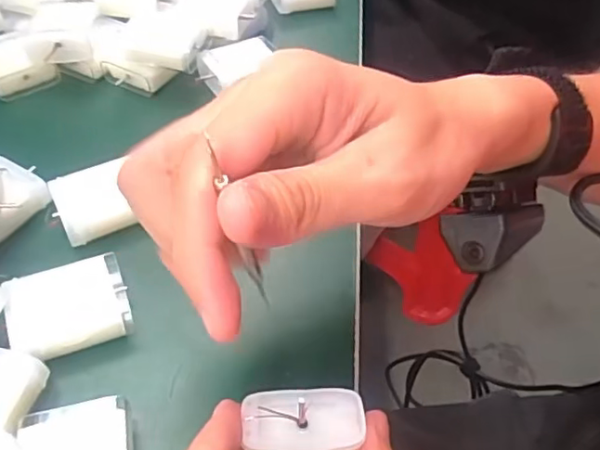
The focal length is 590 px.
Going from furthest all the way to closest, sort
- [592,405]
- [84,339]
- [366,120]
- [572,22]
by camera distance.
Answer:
[572,22] → [592,405] → [84,339] → [366,120]

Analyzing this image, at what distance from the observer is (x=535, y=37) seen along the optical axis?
754 millimetres

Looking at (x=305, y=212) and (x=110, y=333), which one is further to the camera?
(x=110, y=333)

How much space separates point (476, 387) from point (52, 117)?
437 mm

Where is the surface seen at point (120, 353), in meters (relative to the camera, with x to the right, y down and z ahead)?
(-0.081, 0.058, 0.266)

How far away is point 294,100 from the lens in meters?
0.175

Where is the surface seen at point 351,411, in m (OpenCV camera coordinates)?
(0.018, 0.063, 0.200)

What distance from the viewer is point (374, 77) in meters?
0.194

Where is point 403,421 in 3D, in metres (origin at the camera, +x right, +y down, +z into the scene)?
(0.081, 0.153, 0.458)

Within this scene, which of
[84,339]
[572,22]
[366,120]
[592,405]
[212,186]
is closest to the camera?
[212,186]

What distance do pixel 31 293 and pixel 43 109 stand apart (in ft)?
0.597

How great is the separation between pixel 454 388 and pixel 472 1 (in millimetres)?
455

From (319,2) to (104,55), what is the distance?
0.577ft

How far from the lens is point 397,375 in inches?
26.37

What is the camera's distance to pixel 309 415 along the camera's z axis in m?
0.199

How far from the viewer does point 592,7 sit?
0.746 metres

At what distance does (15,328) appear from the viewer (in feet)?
0.827

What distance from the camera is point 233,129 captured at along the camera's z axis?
0.540 feet

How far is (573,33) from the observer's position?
76.4 cm

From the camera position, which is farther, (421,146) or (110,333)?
(110,333)

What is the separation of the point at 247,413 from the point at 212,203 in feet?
0.259

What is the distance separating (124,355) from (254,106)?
0.488 feet

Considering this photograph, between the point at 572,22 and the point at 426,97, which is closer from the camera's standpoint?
the point at 426,97
